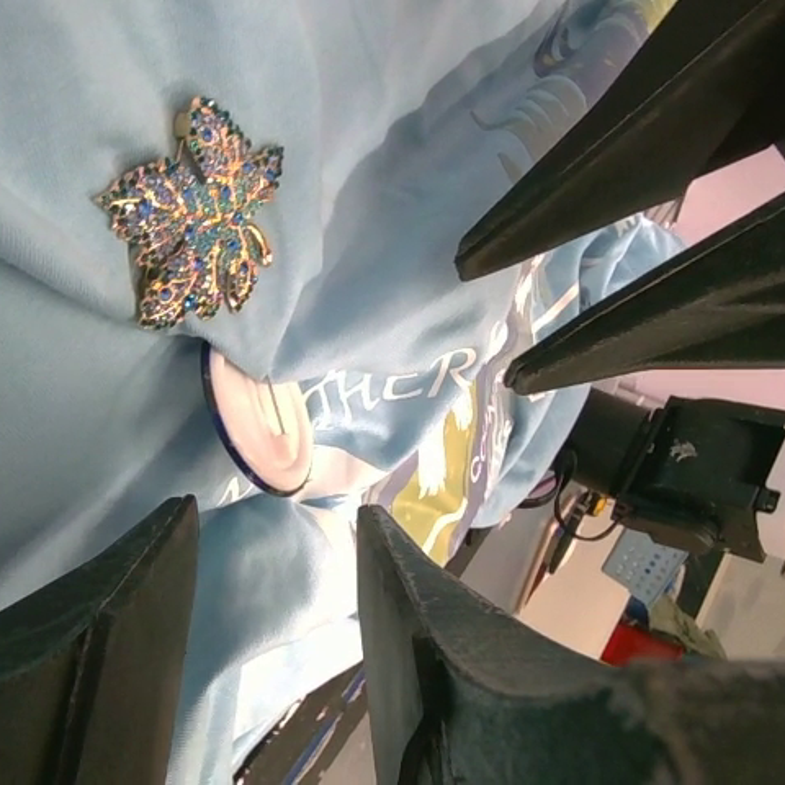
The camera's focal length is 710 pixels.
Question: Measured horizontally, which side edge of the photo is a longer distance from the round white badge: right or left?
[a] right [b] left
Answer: a

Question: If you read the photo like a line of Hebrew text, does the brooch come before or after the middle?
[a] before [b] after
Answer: b

